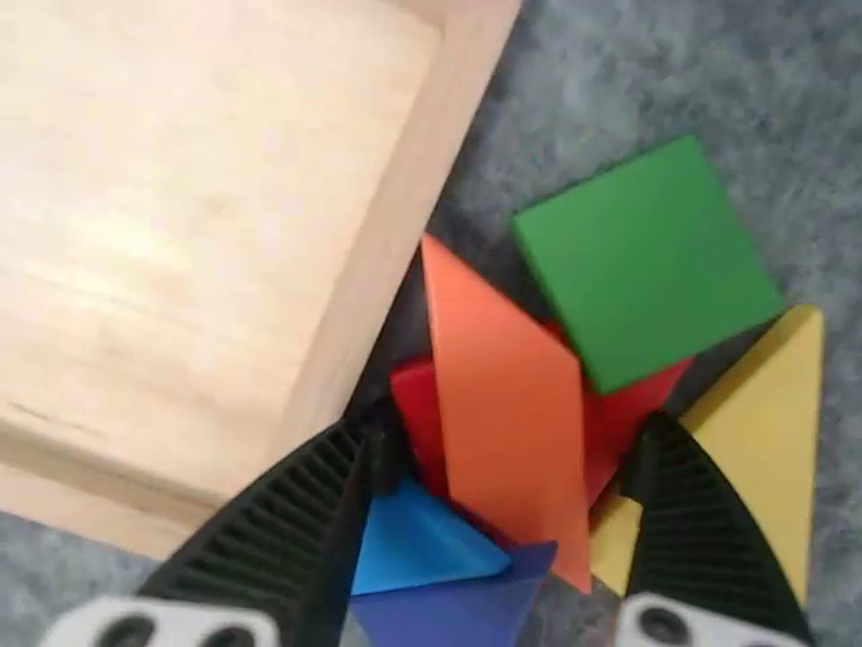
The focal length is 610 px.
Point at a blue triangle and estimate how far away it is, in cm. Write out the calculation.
Location: (406, 539)
Edges: (417, 485), (432, 583)
Size in the image = sqrt((432 - 417)**2 + (583 - 485)**2) = 99 px
Actual size ~ 1.8 cm
Distance from the camera = focal length * actual size / size in the image = 610 * 1.8 / 99 = 11.1 cm
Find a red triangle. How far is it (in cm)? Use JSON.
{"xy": [416, 405], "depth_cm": 11.5}
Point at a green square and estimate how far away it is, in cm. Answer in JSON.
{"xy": [647, 264], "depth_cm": 10.6}
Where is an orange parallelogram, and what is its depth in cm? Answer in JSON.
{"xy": [505, 418], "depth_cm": 11.0}
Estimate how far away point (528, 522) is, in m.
0.114
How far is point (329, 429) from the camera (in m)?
0.107
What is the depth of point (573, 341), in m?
0.110
